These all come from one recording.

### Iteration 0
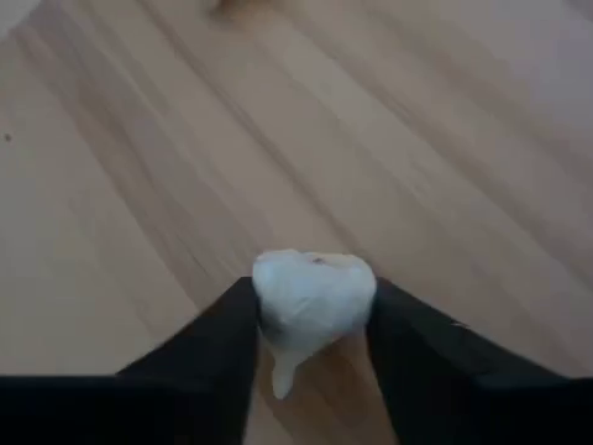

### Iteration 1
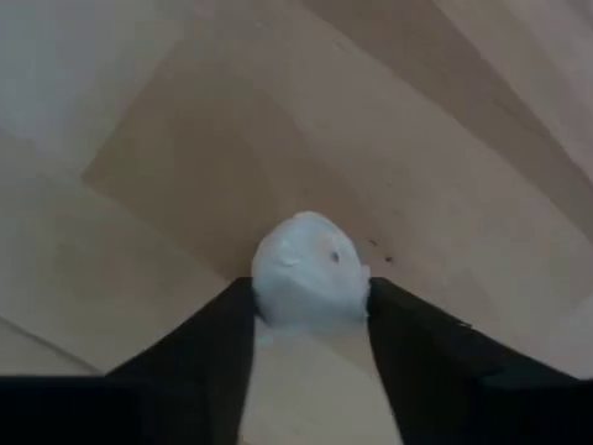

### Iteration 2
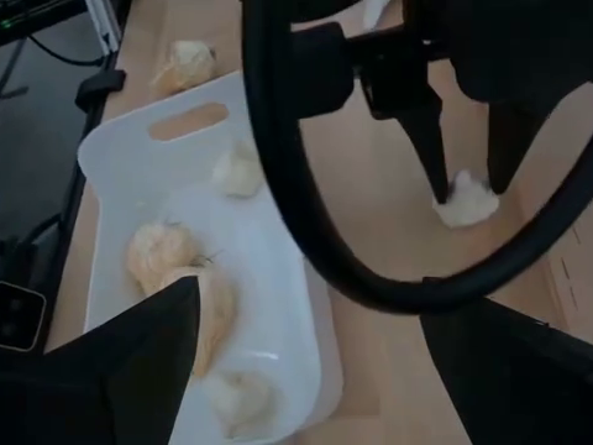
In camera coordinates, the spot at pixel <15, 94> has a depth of 2060 mm.
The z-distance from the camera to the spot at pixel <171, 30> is 430 mm.
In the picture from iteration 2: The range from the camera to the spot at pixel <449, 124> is 273 mm.
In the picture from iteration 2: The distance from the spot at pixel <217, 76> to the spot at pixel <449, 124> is 213 mm.
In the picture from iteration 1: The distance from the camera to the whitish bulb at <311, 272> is 102 mm.
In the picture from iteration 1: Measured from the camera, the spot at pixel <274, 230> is 114 mm away.
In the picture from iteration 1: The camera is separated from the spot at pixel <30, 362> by 113 mm.
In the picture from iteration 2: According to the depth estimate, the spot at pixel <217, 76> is 371 mm from the camera.
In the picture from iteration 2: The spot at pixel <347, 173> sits 278 mm from the camera.
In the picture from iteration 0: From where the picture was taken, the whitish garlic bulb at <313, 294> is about 94 mm away.
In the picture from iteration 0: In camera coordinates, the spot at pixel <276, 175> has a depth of 130 mm.
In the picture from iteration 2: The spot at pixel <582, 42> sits 109 mm from the camera.
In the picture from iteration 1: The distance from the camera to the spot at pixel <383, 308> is 92 mm.
